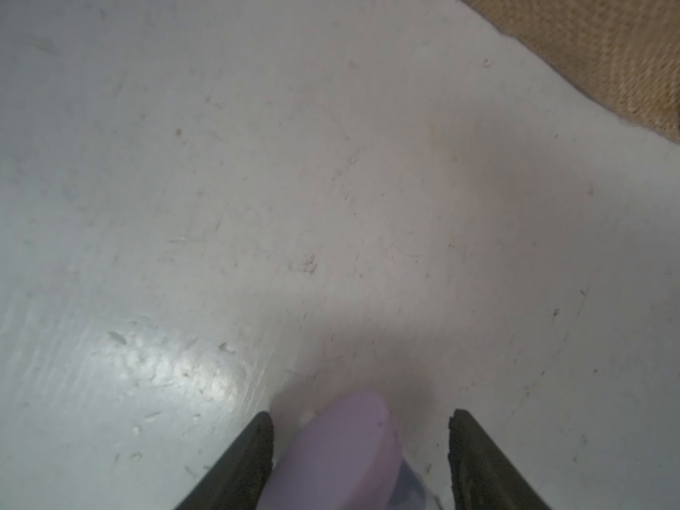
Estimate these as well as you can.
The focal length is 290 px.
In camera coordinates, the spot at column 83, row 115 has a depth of 3.3 in.
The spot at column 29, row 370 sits 3.2 in from the camera.
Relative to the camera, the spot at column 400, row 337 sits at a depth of 4.0 in.
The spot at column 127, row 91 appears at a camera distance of 3.4 in.
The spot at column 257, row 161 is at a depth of 3.7 in.
